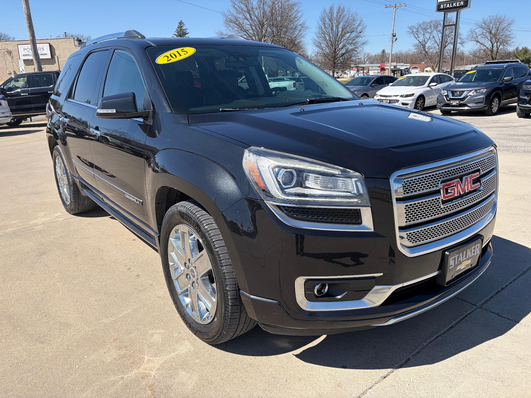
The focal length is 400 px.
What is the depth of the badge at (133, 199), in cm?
256.3
